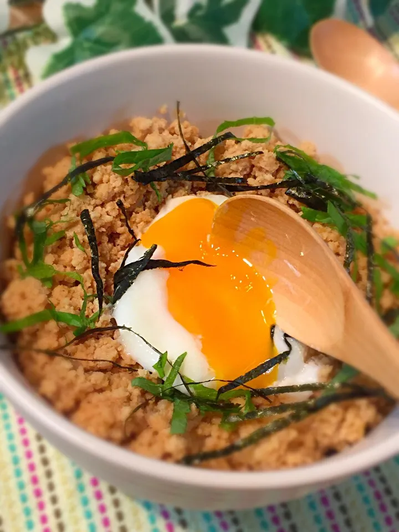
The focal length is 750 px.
From where this photo was taken, how far away is the soft-boiled egg?
(A) 14.6 cm
(B) 47.0 cm
(C) 21.5 cm
(D) 31.8 cm
C
From where this photo was taken, how far away is the egg white?
(A) 2.0 cm
(B) 21.5 cm
(C) 9.8 cm
(D) 4.5 cm
B
From where this photo was taken, how far away is the dark seaweed garnish @ <279, 425>?
(A) 8.7 cm
(B) 40.2 cm
(C) 4.0 cm
(D) 18.7 cm
D
From where this photo was taken, how far away is pixel <285, 343>?
(A) 41.2 cm
(B) 78.5 cm
(C) 11.3 cm
(D) 21.6 cm
D
From where this photo was taken, how far away is pixel <124, 199>?
(A) 10.9 cm
(B) 23.0 cm
(C) 48.4 cm
(D) 5.2 cm
B
